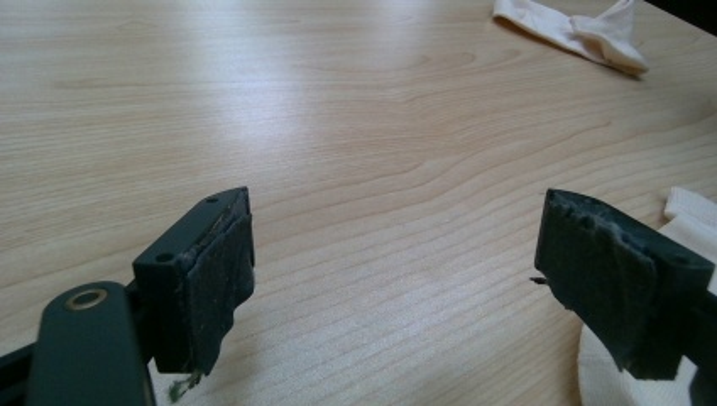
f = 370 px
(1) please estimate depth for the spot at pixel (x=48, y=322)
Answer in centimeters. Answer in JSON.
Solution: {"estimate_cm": 5.7}
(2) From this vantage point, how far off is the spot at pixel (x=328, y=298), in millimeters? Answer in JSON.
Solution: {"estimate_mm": 125}
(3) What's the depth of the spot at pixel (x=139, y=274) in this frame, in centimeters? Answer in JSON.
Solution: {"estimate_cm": 6.4}
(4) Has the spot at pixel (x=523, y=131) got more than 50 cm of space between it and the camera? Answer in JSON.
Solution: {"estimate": false}
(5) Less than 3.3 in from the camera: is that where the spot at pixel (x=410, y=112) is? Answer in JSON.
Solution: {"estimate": false}
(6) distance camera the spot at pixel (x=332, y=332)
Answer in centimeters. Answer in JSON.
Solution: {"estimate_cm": 11.7}
